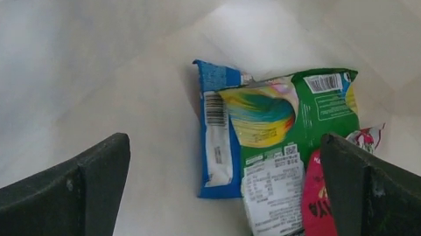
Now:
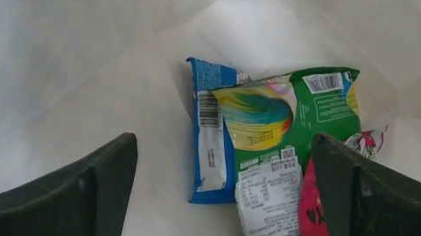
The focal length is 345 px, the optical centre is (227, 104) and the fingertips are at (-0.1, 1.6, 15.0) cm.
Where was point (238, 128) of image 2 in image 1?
[244, 126]
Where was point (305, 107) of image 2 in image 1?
[307, 106]
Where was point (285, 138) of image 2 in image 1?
[288, 136]
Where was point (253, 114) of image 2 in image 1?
[257, 112]
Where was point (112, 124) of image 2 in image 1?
[125, 122]
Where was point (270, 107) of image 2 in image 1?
[273, 107]
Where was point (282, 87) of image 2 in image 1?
[284, 87]
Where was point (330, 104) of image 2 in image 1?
[330, 103]
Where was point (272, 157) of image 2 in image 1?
[276, 154]
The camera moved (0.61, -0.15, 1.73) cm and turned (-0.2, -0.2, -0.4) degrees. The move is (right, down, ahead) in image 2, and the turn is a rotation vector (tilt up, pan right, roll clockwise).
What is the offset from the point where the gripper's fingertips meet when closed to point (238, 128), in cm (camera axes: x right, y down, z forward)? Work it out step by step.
In image 1: (244, 126)
Lens distortion: small
With the camera's turn undone = (244, 126) rotated by (0.2, 0.2, 0.4) degrees = (245, 125)
Parallax in x = 245 − 238 = 7 px, too small to triangulate
Depth by eye ≈ 27.3 cm
Right of the camera = (x − centre x) × depth ÷ focal length = (238 − 227) × 27.3 ÷ 345 = 0.9 cm
Down from the camera = (y − centre y) × depth ÷ focal length = (128 − 104) × 27.3 ÷ 345 = 1.9 cm
From the fingertips = (right, down, depth) − fingertips = (0.9, 1.9, 27.3) − (-0.1, 1.6, 15.0) = (1.0, 0.3, 12.3) cm
If I closed now, would that point be between the fingertips? no
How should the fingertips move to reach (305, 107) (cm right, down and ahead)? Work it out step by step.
In image 1: (307, 106)
Lens distortion: small
With the camera's turn undone = (307, 106) rotated by (0.2, 0.2, 0.4) degrees = (308, 105)
Parallax in x = 308 − 305 = 3 px, too small to triangulate
Depth by eye ≈ 28.6 cm
Right of the camera = (x − centre x) × depth ÷ focal length = (305 − 227) × 28.6 ÷ 345 = 6.5 cm
Down from the camera = (y − centre y) × depth ÷ focal length = (107 − 104) × 28.6 ÷ 345 = 0.2 cm
From the fingertips = (right, down, depth) − fingertips = (6.5, 0.2, 28.6) − (-0.1, 1.6, 15.0) = (6.6, -1.4, 13.6) cm
If I closed now, would that point be between the fingertips? no
